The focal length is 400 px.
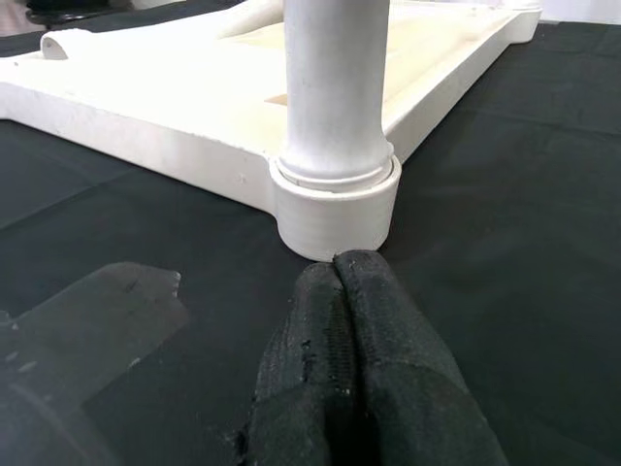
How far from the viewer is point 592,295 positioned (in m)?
0.143

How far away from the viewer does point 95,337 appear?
134 millimetres

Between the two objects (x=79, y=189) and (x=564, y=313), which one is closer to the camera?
(x=564, y=313)

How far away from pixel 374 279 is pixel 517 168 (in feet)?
0.590

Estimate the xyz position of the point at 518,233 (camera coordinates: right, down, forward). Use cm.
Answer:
(9.0, 0.0, 17.3)

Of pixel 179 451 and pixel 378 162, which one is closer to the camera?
pixel 179 451

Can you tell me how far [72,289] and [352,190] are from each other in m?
0.114

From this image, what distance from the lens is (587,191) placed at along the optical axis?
19.9 cm

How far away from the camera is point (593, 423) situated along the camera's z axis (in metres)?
0.108

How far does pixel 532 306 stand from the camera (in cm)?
14.1

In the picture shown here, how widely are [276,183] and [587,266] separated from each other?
12.7 centimetres

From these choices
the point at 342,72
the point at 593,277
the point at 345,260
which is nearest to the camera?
the point at 345,260

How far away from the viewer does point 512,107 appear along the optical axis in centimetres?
28.5

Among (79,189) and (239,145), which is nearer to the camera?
(239,145)

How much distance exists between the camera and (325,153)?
130 mm

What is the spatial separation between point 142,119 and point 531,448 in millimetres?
202

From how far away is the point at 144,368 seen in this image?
0.408ft

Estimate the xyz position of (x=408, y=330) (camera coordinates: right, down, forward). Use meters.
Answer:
(0.016, 0.016, 0.065)

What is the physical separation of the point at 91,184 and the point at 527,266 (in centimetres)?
21.9

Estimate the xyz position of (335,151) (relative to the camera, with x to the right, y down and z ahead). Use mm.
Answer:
(7, -27, 130)

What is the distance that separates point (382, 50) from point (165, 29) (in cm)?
30.2

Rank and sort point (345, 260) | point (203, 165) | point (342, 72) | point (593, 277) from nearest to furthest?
point (345, 260) → point (342, 72) → point (593, 277) → point (203, 165)

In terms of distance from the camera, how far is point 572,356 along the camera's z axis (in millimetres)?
124
